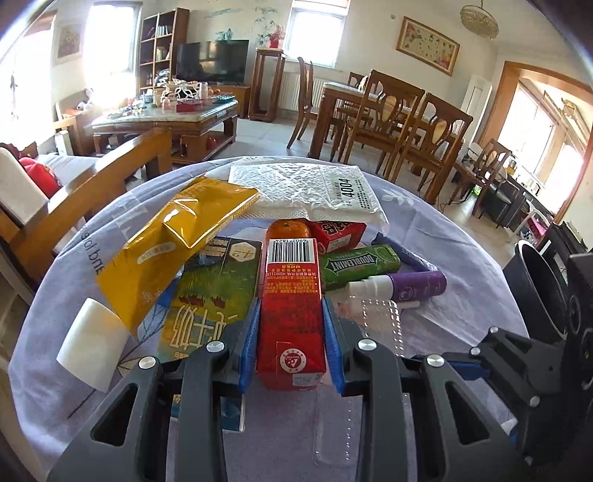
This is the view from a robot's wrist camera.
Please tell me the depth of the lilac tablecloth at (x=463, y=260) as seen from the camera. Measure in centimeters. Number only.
24.6

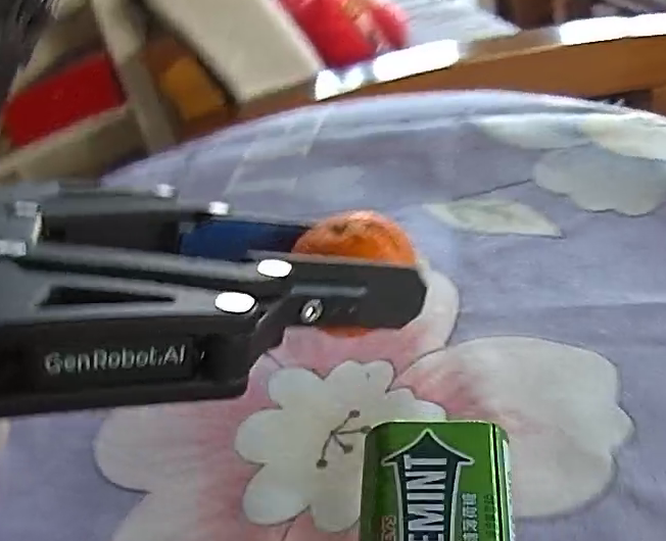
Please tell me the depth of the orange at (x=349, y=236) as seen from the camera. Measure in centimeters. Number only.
18.7

